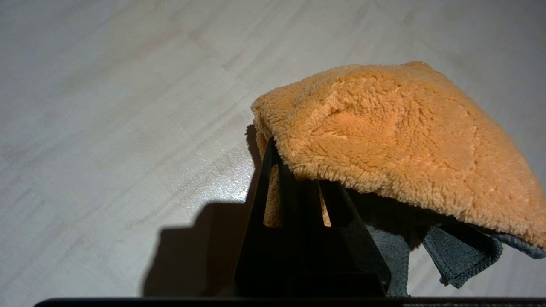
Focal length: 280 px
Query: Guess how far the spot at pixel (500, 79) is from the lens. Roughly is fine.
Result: around 0.22 meters
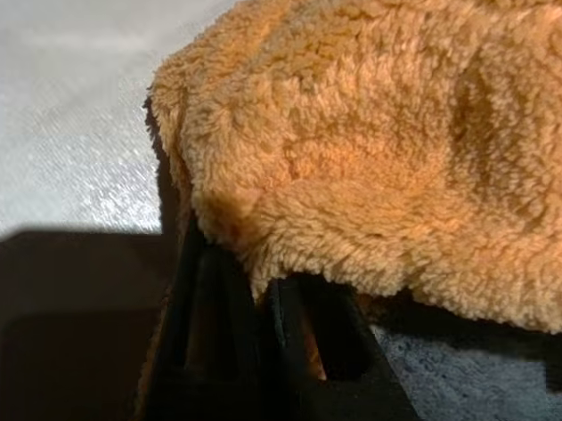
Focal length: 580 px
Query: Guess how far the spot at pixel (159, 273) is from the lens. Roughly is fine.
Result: around 0.13 meters
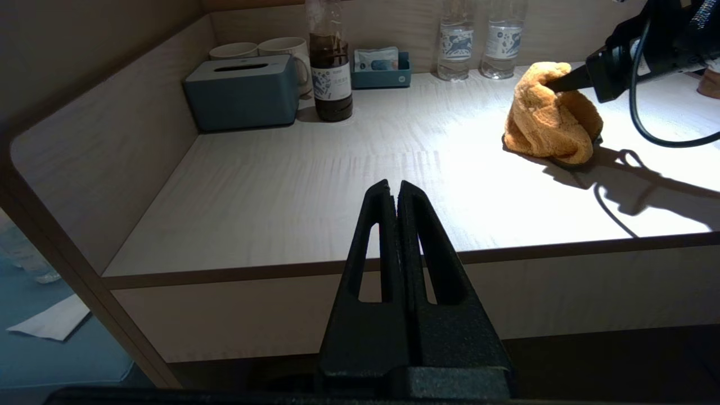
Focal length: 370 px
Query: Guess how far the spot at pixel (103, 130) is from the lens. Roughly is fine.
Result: around 0.40 meters
